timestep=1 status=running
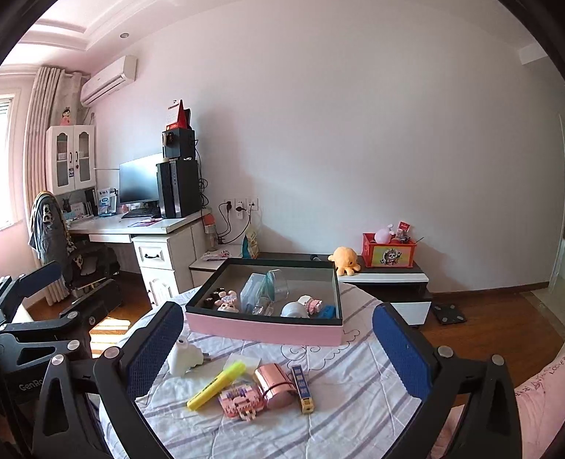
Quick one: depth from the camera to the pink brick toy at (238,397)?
22.0 centimeters
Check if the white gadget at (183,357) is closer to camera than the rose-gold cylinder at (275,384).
no
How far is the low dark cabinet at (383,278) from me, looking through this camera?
117.0 centimeters
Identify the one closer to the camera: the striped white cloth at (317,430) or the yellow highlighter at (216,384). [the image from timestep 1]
the striped white cloth
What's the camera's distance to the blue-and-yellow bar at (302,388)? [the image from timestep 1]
24.1 centimeters
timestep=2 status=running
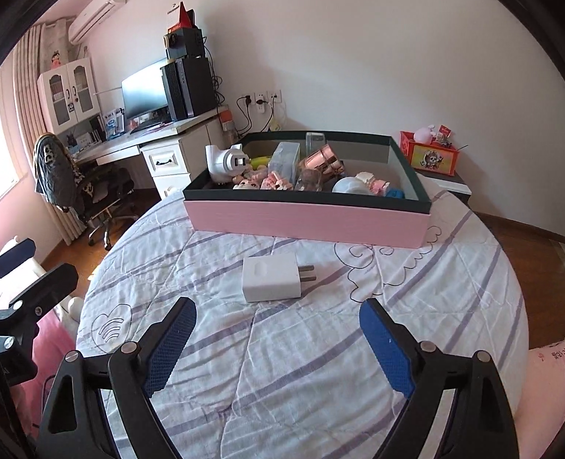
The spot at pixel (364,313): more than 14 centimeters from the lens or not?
no
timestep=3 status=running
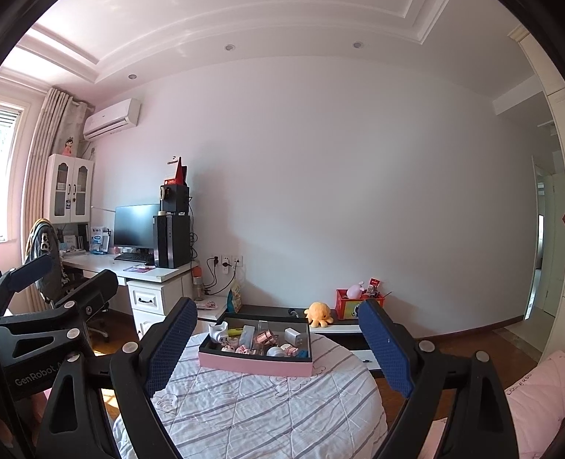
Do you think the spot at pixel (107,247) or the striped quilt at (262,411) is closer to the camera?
the striped quilt at (262,411)
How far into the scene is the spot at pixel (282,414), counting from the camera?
32.6 centimeters
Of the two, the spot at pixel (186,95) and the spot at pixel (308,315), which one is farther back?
the spot at pixel (186,95)
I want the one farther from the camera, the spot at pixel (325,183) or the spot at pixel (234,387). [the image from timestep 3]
the spot at pixel (325,183)
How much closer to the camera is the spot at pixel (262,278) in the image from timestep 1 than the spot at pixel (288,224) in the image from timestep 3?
120.8 centimeters
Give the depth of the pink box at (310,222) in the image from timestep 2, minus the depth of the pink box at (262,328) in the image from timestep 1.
-11.6 centimeters
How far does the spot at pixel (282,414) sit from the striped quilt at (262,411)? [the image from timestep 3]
3.8 centimeters
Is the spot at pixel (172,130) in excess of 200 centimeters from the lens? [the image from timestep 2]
no
